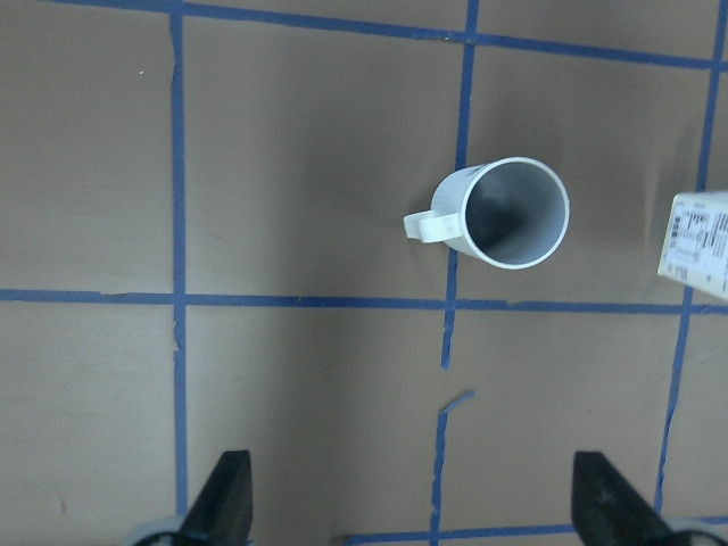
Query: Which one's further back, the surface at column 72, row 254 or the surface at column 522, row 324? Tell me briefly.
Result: Probably the surface at column 522, row 324.
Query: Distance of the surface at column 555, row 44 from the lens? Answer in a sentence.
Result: It's about 46.4 cm away.
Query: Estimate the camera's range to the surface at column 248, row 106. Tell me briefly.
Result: 43.5 cm.
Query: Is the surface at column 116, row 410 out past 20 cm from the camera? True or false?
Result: true
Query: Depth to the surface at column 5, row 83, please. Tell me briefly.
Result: Maybe 40.6 cm.
